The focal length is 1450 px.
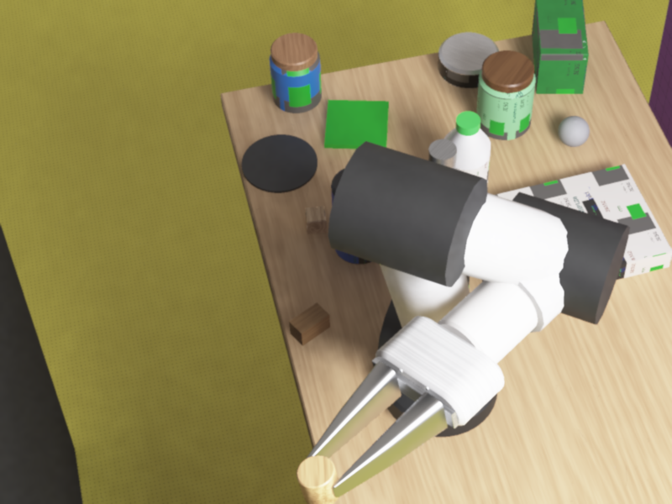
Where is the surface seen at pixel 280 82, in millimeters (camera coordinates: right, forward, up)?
(-76, 1961, 229)

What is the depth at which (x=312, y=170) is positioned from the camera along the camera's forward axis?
76.19 inches

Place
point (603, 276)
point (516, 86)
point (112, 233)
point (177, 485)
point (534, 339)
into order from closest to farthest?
point (603, 276) → point (534, 339) → point (516, 86) → point (177, 485) → point (112, 233)

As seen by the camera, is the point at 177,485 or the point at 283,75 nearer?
the point at 283,75

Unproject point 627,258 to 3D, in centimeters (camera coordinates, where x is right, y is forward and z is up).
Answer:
(36.1, 179.3, -0.8)

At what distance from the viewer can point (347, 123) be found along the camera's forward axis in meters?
1.982

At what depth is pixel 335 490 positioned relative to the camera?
1.305 m

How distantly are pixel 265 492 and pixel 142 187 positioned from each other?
0.781 metres

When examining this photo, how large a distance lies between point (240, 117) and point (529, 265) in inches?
28.87

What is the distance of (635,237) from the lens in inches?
71.38

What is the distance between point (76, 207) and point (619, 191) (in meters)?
1.472

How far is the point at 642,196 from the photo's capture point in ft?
6.085

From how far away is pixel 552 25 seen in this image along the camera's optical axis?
1991mm

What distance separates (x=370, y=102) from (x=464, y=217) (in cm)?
75.6

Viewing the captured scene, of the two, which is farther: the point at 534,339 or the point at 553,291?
the point at 534,339

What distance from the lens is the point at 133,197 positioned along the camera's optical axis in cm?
303.3

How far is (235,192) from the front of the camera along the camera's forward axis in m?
3.033
